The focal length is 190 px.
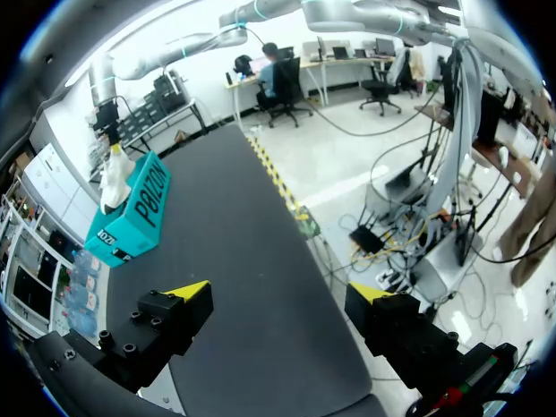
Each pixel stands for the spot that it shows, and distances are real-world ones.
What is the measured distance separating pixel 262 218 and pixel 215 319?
0.26 m

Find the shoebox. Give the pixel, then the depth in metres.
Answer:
(131, 216), 0.412 metres

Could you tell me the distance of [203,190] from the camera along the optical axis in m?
0.61

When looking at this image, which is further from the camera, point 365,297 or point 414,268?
point 414,268

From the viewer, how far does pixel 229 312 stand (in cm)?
33.0

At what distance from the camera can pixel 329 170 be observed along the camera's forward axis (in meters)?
1.68

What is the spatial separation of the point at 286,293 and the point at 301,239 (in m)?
0.12

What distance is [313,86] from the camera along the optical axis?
3021 mm

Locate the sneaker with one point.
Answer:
(114,176)

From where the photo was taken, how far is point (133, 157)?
8.980 ft

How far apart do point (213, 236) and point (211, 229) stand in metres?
0.03

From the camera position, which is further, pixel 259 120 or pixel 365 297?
pixel 259 120

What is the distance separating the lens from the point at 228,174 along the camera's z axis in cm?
63.5

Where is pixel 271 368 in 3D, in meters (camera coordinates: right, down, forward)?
(-0.012, 0.279, 0.243)

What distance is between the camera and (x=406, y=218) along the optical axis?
97.4 centimetres

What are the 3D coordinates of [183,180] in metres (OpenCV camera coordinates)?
(-0.384, -0.117, 0.702)

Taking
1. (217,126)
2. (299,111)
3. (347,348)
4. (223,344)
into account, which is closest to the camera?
(347,348)

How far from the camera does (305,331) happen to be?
0.28 metres

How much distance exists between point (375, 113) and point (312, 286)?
2.89 metres
